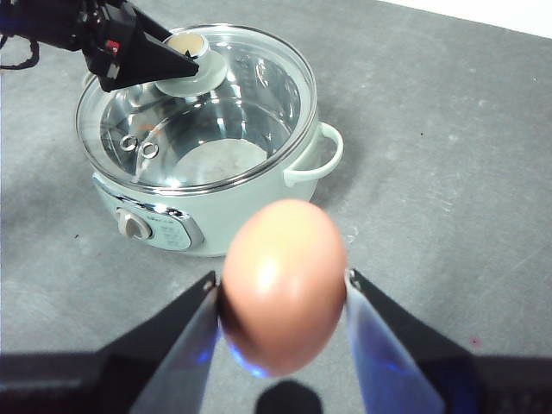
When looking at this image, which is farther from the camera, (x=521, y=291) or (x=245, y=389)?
(x=521, y=291)

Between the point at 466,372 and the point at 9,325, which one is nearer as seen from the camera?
the point at 466,372

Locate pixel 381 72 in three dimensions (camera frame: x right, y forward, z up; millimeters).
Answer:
(153, 605, 207)

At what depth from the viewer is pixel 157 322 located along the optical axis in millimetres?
92

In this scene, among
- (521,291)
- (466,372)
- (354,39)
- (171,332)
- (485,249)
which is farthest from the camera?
(354,39)

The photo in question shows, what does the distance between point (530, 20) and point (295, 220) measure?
702 millimetres

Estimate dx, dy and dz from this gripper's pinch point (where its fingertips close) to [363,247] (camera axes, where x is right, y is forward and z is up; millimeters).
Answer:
(91, 307, -21)

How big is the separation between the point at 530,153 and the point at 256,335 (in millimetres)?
518

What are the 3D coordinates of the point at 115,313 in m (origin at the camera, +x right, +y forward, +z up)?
(-0.177, 0.413, -0.114)

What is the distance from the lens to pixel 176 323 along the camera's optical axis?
0.300ft

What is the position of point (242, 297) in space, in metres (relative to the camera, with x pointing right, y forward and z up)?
(-0.011, 0.111, -0.026)

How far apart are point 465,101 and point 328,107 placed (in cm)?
19.5

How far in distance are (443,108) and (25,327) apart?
583 mm

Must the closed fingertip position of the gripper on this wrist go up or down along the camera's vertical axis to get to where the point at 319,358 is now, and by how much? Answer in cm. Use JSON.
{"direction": "down", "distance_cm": 12.1}

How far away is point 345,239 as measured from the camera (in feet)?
1.47

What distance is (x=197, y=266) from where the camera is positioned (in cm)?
43.8

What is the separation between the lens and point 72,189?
1.671ft

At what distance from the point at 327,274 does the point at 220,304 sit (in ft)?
0.11

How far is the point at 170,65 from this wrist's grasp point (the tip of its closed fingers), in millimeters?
258

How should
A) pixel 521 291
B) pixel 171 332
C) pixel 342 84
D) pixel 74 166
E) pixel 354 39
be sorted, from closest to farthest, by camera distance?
1. pixel 171 332
2. pixel 521 291
3. pixel 74 166
4. pixel 342 84
5. pixel 354 39

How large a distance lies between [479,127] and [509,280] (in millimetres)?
223

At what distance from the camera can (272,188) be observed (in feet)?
1.17

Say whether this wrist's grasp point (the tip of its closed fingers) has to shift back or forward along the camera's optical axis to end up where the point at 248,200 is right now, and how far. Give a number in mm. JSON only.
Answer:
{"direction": "forward", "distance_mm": 218}

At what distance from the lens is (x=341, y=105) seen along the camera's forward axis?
1.870ft

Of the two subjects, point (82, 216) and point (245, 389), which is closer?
point (245, 389)

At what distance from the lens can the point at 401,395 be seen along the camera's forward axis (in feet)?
0.28

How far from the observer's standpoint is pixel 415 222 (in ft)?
1.49
